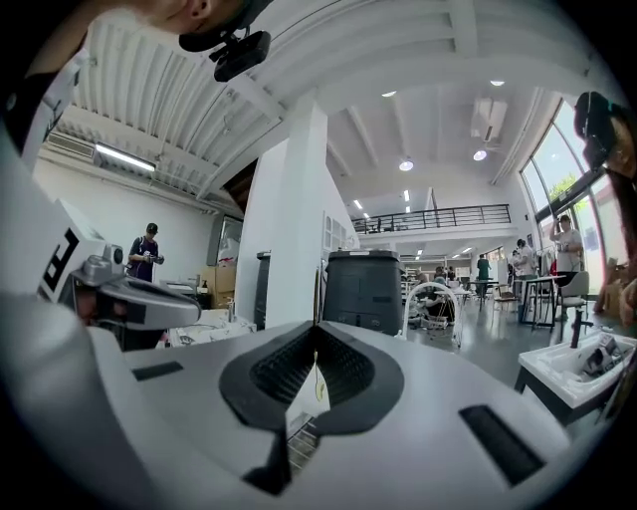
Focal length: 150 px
Q1. Compare the surface at column 441, row 248 with the surface at column 193, row 202: which one is closer to the camera?
A1. the surface at column 193, row 202

Q2. Compare the surface at column 328, row 281 with the surface at column 395, row 134: which one is closer to the camera?
A2. the surface at column 328, row 281

Q3. Compare the surface at column 218, row 227 with the surface at column 274, row 326: which one is closer to the camera?
A3. the surface at column 274, row 326

